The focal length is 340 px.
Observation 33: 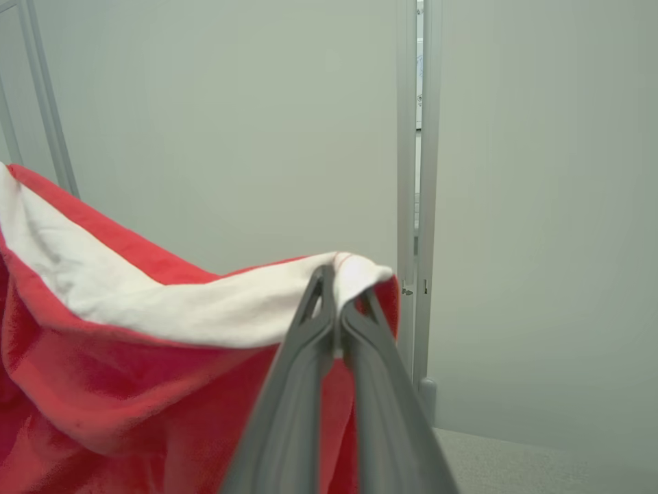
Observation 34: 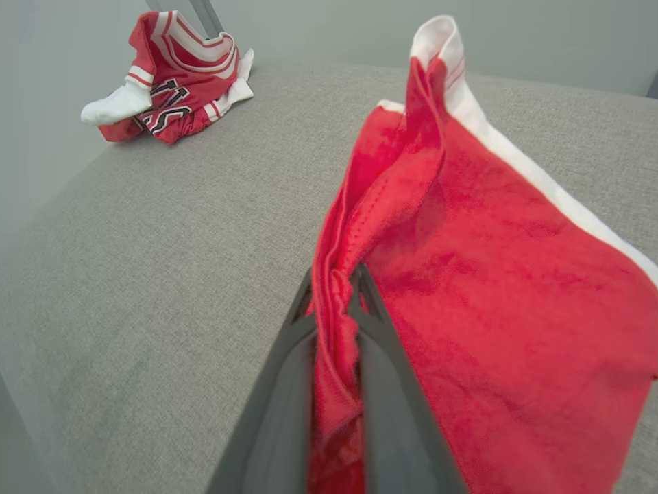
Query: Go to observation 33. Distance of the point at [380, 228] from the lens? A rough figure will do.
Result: Close to 0.73m.
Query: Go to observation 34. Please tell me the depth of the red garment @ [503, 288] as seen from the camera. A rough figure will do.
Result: Close to 0.15m.
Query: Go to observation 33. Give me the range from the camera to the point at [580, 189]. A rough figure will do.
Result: Its depth is about 0.60m.
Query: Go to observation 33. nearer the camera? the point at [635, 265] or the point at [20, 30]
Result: It looks like the point at [635, 265] is nearer.
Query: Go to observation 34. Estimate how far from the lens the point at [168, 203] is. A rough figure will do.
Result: 0.32m from the camera.
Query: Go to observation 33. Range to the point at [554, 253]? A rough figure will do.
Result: Close to 0.64m.
